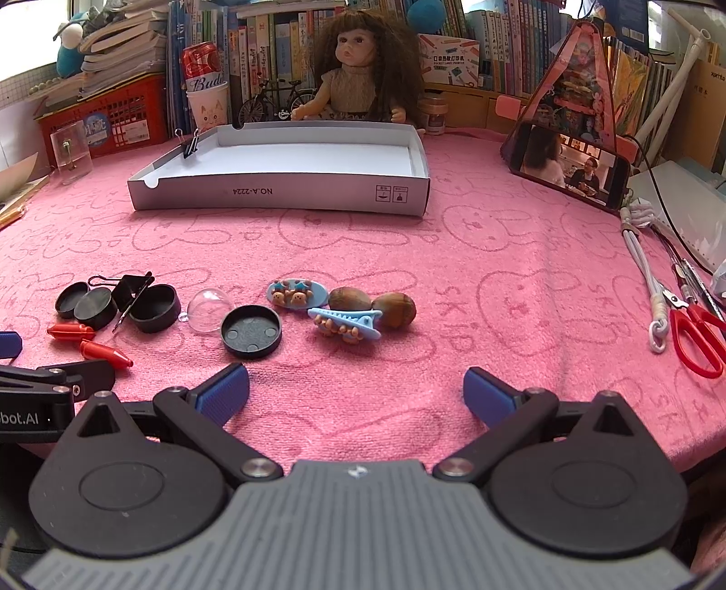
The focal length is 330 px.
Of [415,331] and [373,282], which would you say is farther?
[373,282]

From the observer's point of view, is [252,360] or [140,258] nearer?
[252,360]

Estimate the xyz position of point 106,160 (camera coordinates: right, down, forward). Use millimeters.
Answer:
(-512, -260, 509)

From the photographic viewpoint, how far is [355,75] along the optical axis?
0.47 m

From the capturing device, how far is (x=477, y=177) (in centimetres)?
38.4

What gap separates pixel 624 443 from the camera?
5.1 centimetres

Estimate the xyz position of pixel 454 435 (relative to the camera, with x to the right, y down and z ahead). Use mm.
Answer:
(43, 65, 137)

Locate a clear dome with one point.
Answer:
(210, 310)

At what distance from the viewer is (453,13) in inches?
19.04

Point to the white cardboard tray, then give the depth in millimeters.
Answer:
(282,193), 284 millimeters

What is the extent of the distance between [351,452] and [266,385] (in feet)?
0.18

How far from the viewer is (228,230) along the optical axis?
26.5cm

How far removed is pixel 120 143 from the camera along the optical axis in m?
0.54

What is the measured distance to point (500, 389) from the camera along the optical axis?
0.340 feet

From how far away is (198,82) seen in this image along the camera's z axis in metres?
0.45

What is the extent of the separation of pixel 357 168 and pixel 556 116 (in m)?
0.30

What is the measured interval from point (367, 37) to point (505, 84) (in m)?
0.30

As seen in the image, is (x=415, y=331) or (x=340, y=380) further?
(x=415, y=331)

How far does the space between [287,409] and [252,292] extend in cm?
8.7
